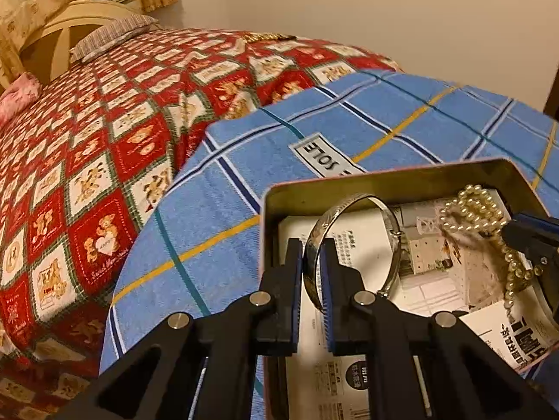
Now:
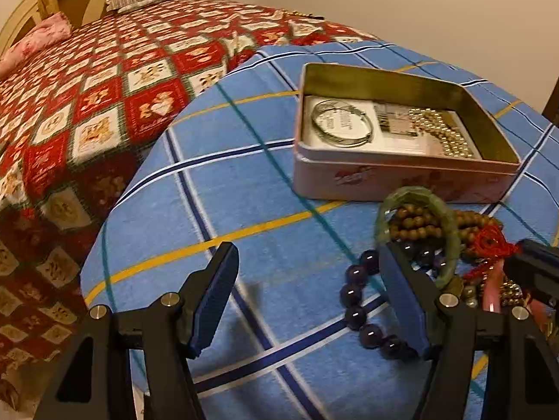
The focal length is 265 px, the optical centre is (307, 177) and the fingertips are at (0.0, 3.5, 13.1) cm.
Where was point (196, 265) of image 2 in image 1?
out of view
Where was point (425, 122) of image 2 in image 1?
[460, 231]
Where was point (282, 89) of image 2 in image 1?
[242, 217]
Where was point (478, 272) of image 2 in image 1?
out of view
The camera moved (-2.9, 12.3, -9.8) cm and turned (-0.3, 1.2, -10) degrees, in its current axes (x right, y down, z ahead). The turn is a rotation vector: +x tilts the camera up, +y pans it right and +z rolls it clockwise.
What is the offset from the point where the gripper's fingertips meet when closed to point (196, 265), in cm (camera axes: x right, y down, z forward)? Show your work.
Match in image 1: out of view, so can't triangulate
Depth ≈ 14.2 cm
Right of the camera ≈ -6.6 cm
Down from the camera ≈ 5.2 cm
From the fingertips = (right, down, depth) − fingertips = (-6.6, 5.2, 14.2) − (0.0, 3.5, 13.1) = (-6.6, 1.7, 1.1) cm
Between the fingers? no
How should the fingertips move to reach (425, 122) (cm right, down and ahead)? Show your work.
Match in image 1: (460, 231)
Lens distortion: too large to triangulate
Depth ≈ 27.7 cm
Right of the camera ≈ 13.5 cm
Down from the camera ≈ -6.3 cm
From the fingertips = (right, down, depth) − fingertips = (13.5, -6.3, 27.7) − (0.0, 3.5, 13.1) = (13.5, -9.8, 14.6) cm
Between the fingers? no
